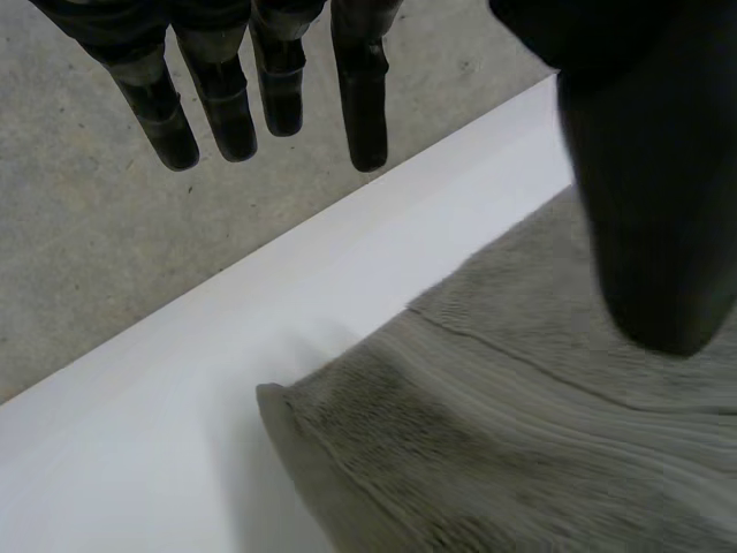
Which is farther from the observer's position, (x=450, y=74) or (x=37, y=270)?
(x=450, y=74)

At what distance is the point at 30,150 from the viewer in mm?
436

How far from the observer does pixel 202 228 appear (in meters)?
0.527

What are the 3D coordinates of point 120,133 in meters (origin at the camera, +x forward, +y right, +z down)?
(0.468, -0.260, -0.154)

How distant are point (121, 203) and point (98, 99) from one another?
105mm

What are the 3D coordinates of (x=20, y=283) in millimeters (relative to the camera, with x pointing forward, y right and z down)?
(455, -355, 4)

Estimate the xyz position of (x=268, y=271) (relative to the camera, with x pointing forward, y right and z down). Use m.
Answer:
(0.500, -0.111, -0.010)

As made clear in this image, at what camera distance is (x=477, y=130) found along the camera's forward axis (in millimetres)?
628

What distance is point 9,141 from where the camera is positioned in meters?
0.427

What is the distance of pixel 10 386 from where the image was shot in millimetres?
468

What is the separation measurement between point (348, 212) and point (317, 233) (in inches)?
1.88

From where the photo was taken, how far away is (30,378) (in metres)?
0.475

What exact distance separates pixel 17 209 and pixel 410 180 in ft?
1.386

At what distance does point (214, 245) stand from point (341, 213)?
157 millimetres

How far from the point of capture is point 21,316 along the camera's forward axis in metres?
0.461

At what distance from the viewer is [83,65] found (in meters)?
0.441

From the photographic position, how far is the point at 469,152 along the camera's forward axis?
0.573 metres

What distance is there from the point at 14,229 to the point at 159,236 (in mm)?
132

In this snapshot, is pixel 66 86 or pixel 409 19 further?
pixel 409 19

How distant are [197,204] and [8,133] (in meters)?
0.180
